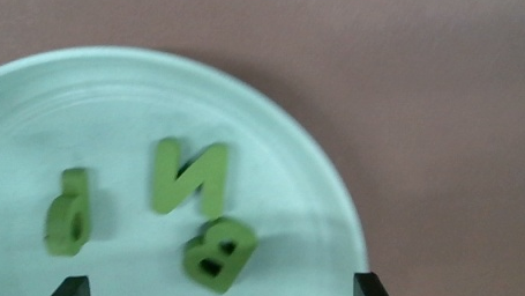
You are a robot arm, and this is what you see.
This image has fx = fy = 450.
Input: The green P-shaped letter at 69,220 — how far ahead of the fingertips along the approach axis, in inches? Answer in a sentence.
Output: Looking down the gripper's axis, the fingertips are behind the green P-shaped letter at 69,220 by 0.5 in.
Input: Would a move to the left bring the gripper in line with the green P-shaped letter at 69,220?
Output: yes
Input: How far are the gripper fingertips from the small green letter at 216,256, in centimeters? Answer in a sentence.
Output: From the fingertips, the distance to the small green letter at 216,256 comes to 2.6 cm.
